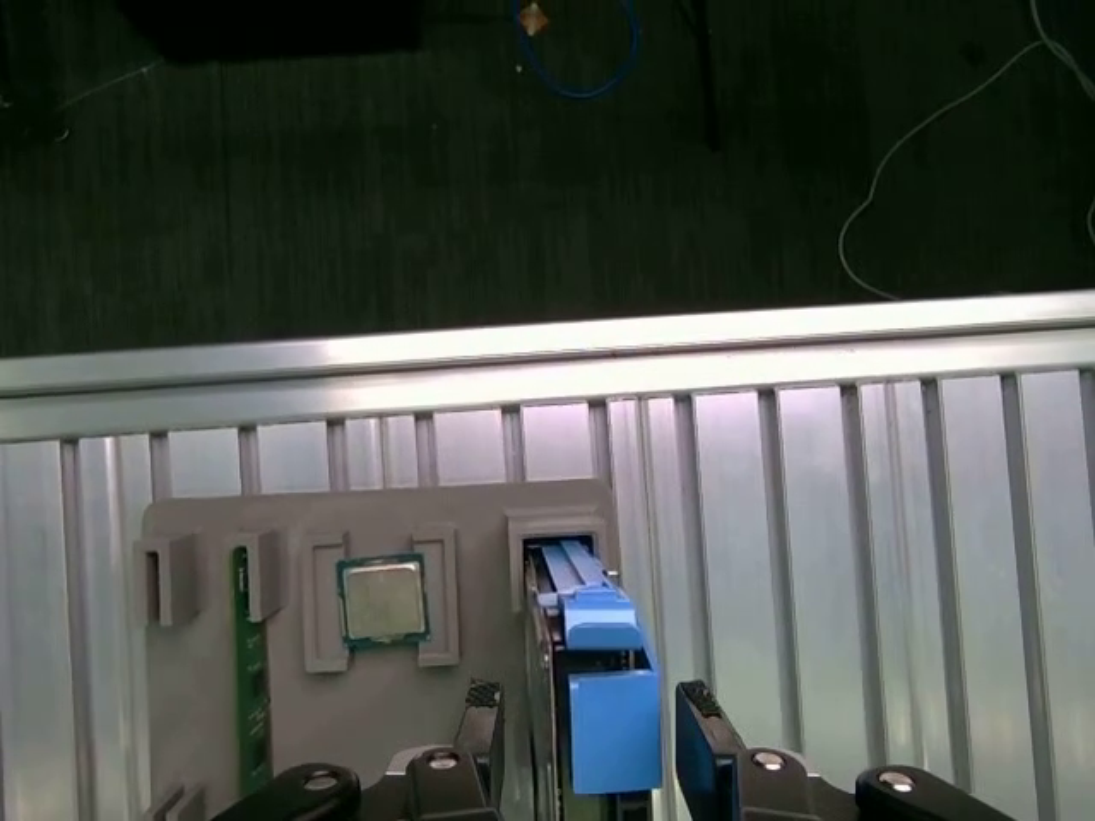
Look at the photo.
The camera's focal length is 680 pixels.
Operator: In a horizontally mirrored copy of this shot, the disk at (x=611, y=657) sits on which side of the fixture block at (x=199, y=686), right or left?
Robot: left
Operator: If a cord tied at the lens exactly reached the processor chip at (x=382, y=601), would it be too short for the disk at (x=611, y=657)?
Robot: no
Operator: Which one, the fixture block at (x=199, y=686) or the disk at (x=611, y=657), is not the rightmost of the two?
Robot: the fixture block
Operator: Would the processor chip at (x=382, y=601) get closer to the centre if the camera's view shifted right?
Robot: no
